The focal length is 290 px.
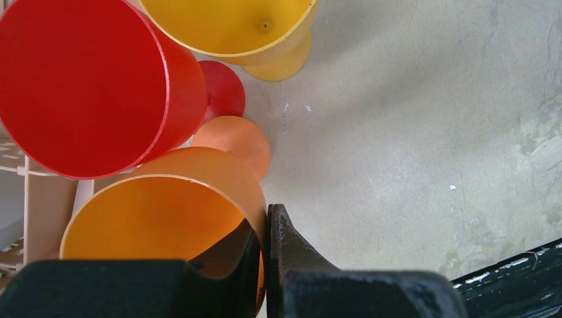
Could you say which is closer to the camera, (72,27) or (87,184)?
(72,27)

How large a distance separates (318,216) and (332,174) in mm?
47

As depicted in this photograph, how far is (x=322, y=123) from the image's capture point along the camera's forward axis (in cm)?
28.2

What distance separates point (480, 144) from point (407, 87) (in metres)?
0.092

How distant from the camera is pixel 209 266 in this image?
0.073 meters

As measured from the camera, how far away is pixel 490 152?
27.6cm

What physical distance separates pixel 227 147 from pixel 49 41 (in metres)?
0.145

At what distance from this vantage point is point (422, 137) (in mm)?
278

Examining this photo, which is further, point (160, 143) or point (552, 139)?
point (552, 139)

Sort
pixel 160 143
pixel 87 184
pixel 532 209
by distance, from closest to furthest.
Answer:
1. pixel 160 143
2. pixel 87 184
3. pixel 532 209

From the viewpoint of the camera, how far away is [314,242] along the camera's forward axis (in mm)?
303

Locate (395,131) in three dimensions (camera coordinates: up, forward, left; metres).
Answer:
(0.027, 0.279, -0.112)

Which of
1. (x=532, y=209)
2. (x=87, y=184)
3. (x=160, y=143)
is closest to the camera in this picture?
(x=160, y=143)

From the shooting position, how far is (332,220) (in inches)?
11.71

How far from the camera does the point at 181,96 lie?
135 millimetres

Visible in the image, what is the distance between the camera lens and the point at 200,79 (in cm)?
16.5

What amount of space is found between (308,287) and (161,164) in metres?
0.098

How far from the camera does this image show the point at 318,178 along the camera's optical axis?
29.1 centimetres

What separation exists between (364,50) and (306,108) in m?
0.076

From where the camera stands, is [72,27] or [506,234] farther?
[506,234]

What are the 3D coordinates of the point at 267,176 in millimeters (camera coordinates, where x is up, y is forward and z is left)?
(-18, 295, 14)

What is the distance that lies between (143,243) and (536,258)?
0.364 meters

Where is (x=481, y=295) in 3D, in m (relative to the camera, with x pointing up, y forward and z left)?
(-0.145, 0.296, -0.213)
